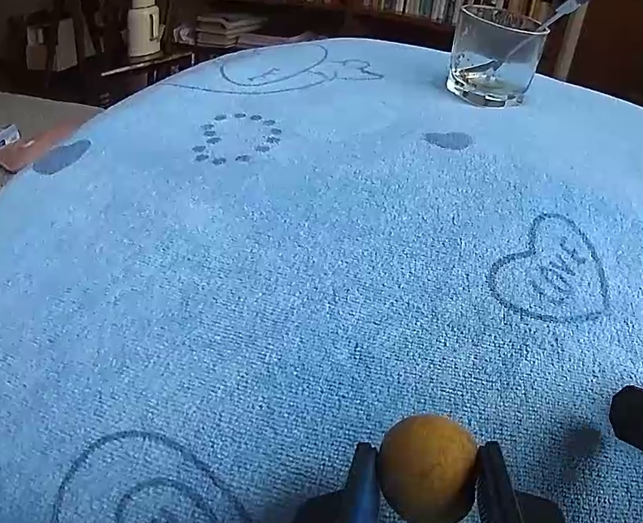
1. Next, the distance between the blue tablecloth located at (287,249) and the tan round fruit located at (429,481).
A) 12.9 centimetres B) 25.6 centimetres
A) 12.9 centimetres
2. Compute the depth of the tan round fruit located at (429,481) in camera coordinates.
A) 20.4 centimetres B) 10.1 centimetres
B) 10.1 centimetres
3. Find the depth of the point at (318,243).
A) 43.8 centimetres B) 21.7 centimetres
B) 21.7 centimetres
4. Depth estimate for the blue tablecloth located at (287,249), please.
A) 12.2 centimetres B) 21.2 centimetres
B) 21.2 centimetres
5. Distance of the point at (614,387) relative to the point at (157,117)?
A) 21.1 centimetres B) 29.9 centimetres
B) 29.9 centimetres
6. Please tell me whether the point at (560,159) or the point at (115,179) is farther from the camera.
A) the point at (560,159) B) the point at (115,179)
A) the point at (560,159)
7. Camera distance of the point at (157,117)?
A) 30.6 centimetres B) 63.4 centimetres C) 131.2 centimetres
A) 30.6 centimetres
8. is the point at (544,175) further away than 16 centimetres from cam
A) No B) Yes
B) Yes
